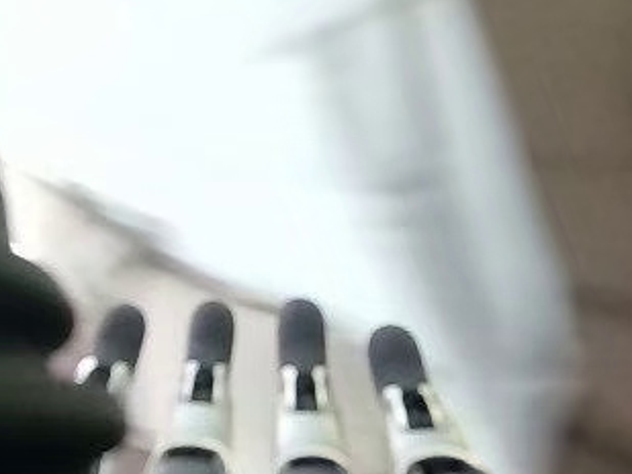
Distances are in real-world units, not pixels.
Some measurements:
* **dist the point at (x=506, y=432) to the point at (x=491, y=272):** 234mm
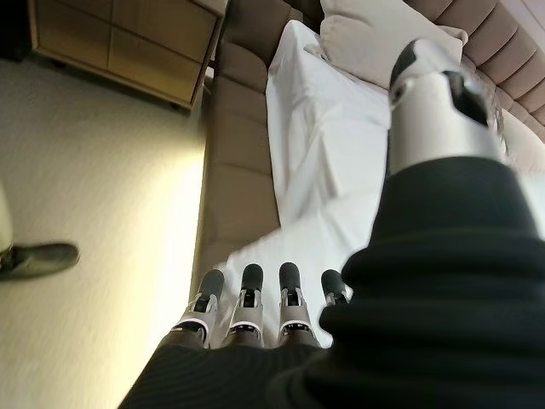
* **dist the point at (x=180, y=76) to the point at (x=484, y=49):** 1254mm
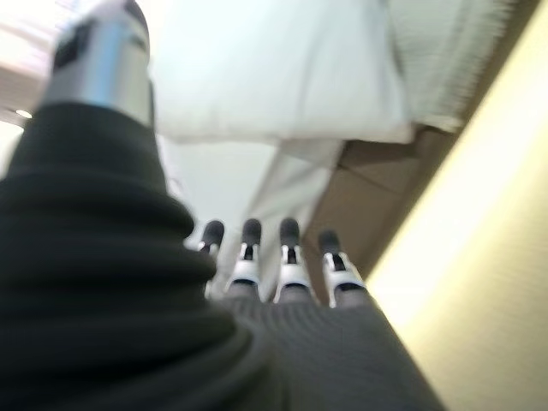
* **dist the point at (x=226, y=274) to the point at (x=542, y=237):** 689mm
